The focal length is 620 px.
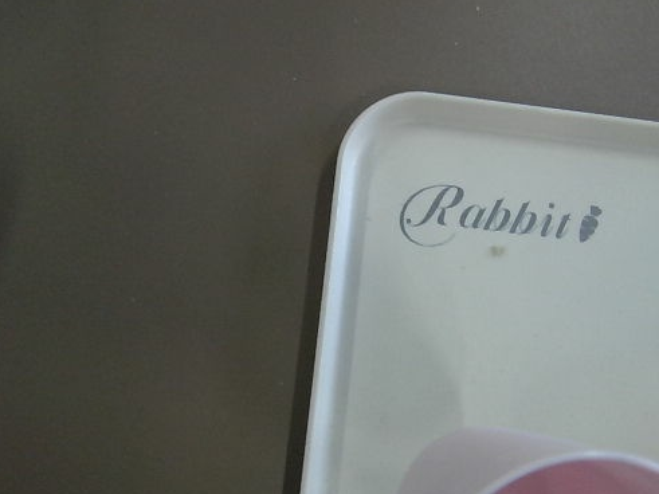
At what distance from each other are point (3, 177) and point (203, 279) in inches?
3.60

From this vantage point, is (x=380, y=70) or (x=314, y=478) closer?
(x=314, y=478)

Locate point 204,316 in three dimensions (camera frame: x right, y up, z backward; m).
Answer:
(-0.050, -0.028, -0.256)

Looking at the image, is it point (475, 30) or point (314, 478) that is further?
point (475, 30)

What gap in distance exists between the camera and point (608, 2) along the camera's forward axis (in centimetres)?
28.4

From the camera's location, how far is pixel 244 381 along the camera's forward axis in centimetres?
25.2

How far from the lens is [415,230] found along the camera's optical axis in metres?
0.26

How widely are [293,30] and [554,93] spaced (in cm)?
12.0

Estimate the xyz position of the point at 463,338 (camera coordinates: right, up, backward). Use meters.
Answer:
(0.056, -0.038, -0.257)

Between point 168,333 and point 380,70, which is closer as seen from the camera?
point 168,333

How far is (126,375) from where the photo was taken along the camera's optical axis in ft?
0.82

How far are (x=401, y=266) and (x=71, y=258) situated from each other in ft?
0.44

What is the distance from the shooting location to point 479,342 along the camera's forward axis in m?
0.26

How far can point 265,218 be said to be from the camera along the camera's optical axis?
262 millimetres

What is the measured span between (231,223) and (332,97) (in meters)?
0.07

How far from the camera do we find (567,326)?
0.26 meters

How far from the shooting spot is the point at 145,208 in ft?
0.86

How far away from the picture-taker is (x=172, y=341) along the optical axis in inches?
9.99

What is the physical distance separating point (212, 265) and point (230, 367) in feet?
0.14

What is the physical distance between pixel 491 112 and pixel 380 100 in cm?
4.8

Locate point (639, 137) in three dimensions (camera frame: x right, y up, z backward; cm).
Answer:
(13.7, 4.8, -27.0)
